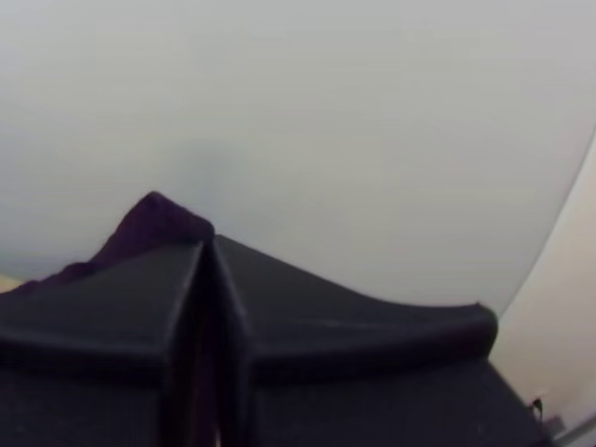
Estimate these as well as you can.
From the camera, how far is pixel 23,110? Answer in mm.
It's roughly 388 millimetres from the lens.
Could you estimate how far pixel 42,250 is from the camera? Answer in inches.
That's 19.7 inches.
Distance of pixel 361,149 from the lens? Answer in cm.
It's roughly 49.5 centimetres from the lens.
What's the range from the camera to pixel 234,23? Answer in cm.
The depth is 38.2 centimetres.
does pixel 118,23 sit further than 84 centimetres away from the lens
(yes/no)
no
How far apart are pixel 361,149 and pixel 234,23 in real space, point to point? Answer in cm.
I'd say 21.4 centimetres.
